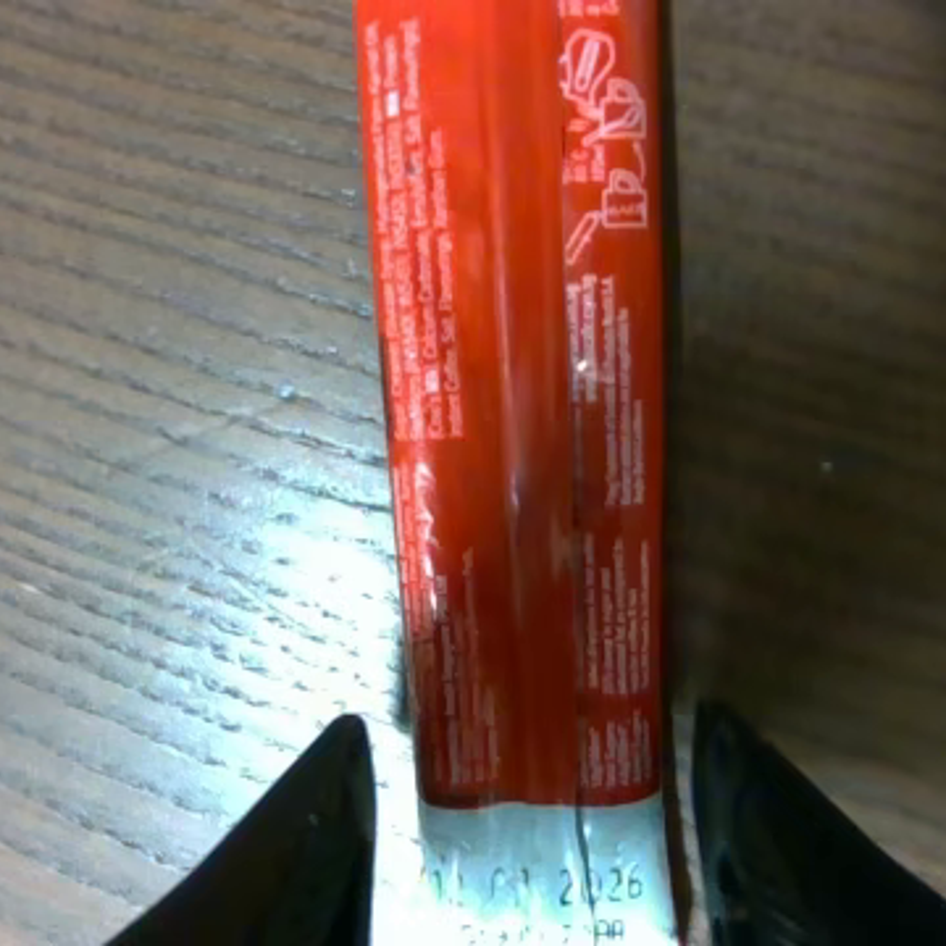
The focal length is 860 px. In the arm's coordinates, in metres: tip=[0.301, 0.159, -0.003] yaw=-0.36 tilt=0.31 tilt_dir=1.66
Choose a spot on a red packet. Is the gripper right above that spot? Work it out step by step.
Red packet: pixel (511, 88)
Where the gripper would land: (510, 782)
Error right in the image ≈ -0.001 m
Error up in the image ≈ 0.072 m
Image right, in the arm's axes = (cos(yaw), sin(yaw)) = (cos(-0.36), sin(-0.36)) = (0.936, -0.352)
Image up, in the arm's axes = (-sin(yaw), cos(yaw)) = (0.352, 0.936)
Move = error right * image right + error up * image up = -0.001 * (0.936, -0.352) + 0.072 * (0.352, 0.936) = (0.024, 0.068) m
Target = tip + move = (0.301, 0.159) + (0.024, 0.068) = (0.325, 0.227) m
Length of the move = sqrt(0.024^2 + 0.068^2) = 0.072 m
Lined up (within 0.02 m)? 0.072 >= 0.02, so no
